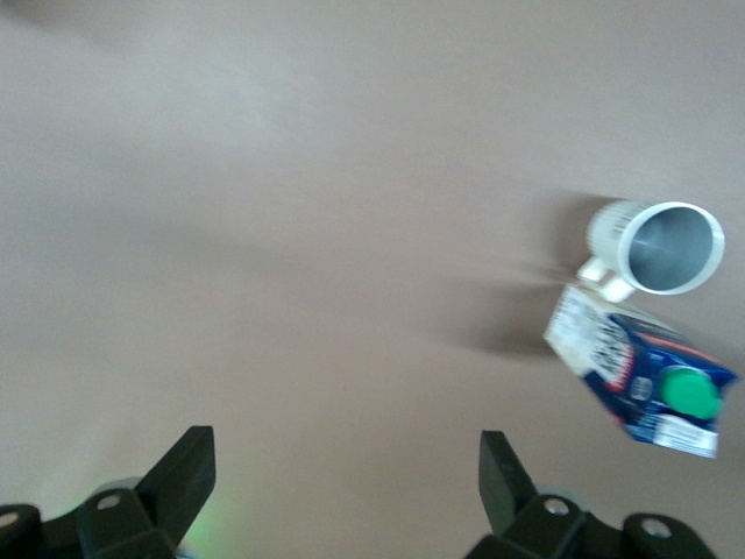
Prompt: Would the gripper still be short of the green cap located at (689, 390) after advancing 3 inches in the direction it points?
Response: Yep

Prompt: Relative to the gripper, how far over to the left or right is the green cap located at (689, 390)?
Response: Right: 9.4 inches

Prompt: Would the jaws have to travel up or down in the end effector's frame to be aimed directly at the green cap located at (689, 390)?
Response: Down

